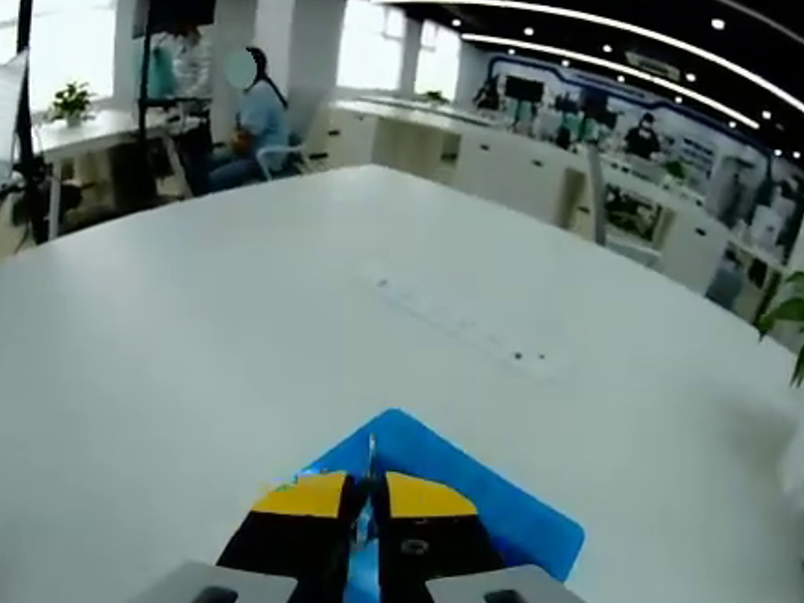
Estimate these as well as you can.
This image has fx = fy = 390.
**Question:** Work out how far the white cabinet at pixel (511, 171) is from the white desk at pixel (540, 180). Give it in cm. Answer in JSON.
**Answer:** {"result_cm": 20.6}

